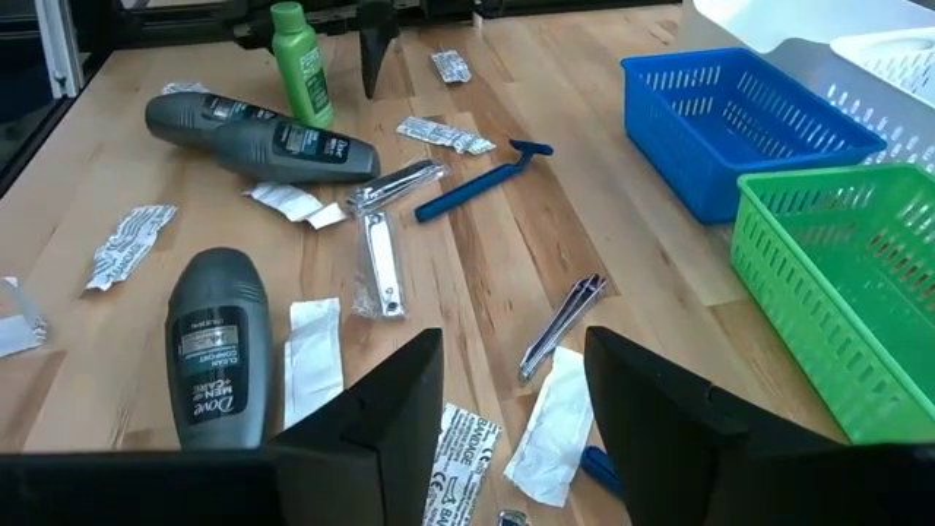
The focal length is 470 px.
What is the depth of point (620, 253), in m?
0.30
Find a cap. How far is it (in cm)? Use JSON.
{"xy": [287, 21], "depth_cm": 34.2}
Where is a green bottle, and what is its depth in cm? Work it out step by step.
Pixel: (297, 51)
Opposite edges: (279, 71), (321, 60)
Size in pixels = √((321 − 279)² + (71 − 60)²) = 43 px
Physical size ≈ 3.2 cm
Depth = focal length × physical size / size in pixels = 470 × 3.2 / 43 = 35.0 cm
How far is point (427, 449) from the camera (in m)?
0.08
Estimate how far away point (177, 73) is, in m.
0.48
